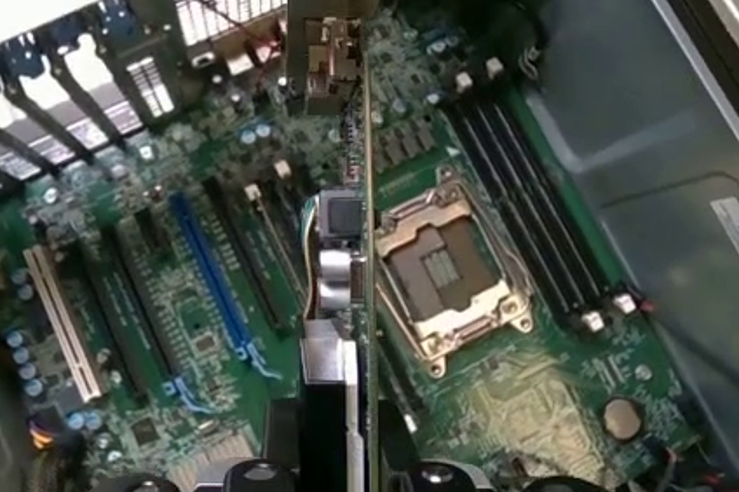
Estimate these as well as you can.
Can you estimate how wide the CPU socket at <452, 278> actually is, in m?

around 0.078 meters

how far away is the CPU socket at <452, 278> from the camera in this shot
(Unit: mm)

around 380 millimeters

